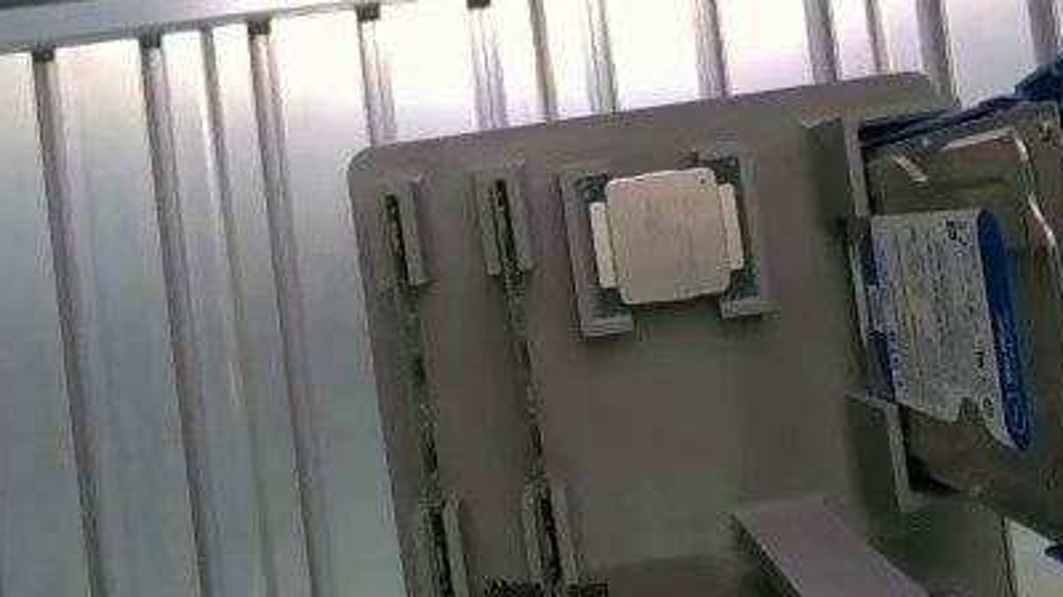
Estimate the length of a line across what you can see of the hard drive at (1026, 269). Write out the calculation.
Actual span ≈ 10.3 cm
Endpoints: (1010, 100), (1053, 541)
Span in the image = √((1053 - 1010)² + (541 - 100)²) = 443 px
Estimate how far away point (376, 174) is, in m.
0.370
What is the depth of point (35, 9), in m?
0.380
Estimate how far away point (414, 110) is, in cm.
37.6
